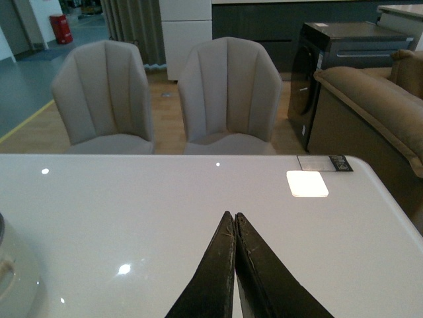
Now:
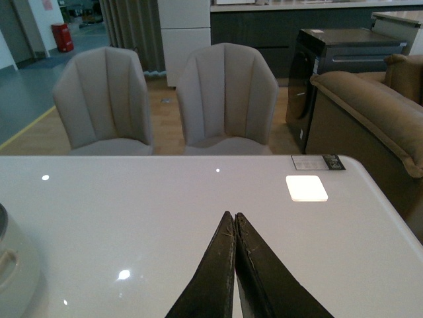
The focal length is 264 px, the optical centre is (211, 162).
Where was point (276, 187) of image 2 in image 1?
[281, 188]
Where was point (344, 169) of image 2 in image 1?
[351, 170]
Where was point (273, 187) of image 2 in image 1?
[278, 188]
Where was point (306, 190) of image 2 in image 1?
[312, 191]
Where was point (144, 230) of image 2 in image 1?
[146, 233]
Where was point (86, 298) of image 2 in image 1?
[87, 305]
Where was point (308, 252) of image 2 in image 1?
[316, 257]
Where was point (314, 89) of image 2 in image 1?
[317, 84]
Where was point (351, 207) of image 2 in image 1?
[358, 210]
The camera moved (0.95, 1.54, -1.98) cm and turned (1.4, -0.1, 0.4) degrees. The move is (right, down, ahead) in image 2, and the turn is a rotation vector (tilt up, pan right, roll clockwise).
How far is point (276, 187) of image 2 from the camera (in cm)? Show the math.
Same point in image 1: (281, 188)
Lens distortion: small
Without the rotation = (281, 188) rotated by (-1.4, 0.1, -0.4) degrees = (282, 194)
Shift in y = 194 - 187 = 7 px, too small to triangulate
Depth by eye ≈ 66.9 cm
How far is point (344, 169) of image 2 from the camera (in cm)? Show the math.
Same point in image 1: (351, 170)
Lens distortion: small
Without the rotation = (351, 170) rotated by (-1.4, 0.1, -0.4) degrees = (352, 175)
Shift in x = 352 - 344 = 8 px, too small to triangulate
Depth by eye ≈ 73.1 cm
